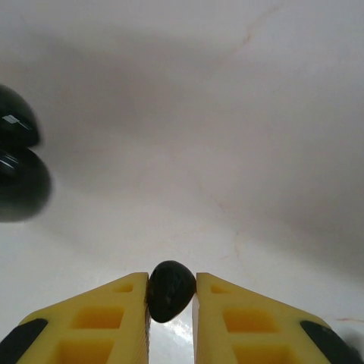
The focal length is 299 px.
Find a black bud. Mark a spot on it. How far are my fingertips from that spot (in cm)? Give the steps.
Where the fingertips would meet: at (172, 288), depth ≈ 9.4 cm
Black bud: at (171, 286), depth ≈ 8.0 cm
Forward = object depth - fingertip depth = 8.0 - 9.4 = -1.4 cm
Right of the fingertips ≈ -0.1 cm
Down from the fingertips ≈ -0.5 cm
Straight-line distance = √(forward² + right² + down²) = √((-1.4)² + (-0.1)² + (-0.5)²) = 1.5 cm
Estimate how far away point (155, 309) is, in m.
0.079
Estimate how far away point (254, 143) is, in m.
0.164
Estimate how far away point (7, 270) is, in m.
0.233
